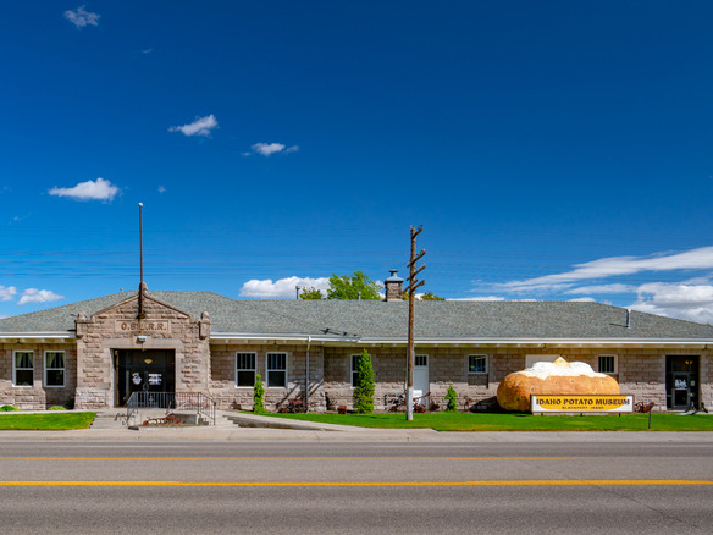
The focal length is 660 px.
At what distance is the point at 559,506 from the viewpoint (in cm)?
957

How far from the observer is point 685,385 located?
31.5 m

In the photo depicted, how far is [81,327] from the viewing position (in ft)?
85.7

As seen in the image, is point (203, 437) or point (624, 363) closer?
point (203, 437)

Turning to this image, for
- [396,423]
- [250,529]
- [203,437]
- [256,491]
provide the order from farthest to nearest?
[396,423] → [203,437] → [256,491] → [250,529]

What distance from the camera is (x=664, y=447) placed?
17.6m

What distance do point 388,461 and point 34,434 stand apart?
11333 mm

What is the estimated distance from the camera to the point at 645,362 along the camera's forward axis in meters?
31.2

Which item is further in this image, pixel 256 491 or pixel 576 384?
pixel 576 384

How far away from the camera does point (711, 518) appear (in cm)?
913

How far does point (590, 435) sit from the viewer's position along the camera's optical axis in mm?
20476

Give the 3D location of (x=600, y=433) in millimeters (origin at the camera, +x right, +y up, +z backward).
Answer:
(7610, -5198, -21189)

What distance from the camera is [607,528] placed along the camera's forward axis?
27.7 feet

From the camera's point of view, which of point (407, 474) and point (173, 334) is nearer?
point (407, 474)

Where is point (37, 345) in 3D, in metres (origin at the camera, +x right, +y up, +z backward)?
(-13.60, -3.31, -27.07)

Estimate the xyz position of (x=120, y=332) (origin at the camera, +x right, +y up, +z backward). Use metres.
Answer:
(-9.69, -2.69, -26.30)

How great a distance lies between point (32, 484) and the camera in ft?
33.8

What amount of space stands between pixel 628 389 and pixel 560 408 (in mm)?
5007

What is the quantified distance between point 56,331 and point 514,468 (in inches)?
812

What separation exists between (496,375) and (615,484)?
62.9 ft

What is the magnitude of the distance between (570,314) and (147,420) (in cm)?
2257

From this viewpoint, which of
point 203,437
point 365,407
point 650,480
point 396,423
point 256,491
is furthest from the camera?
point 365,407

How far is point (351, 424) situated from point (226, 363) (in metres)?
7.57
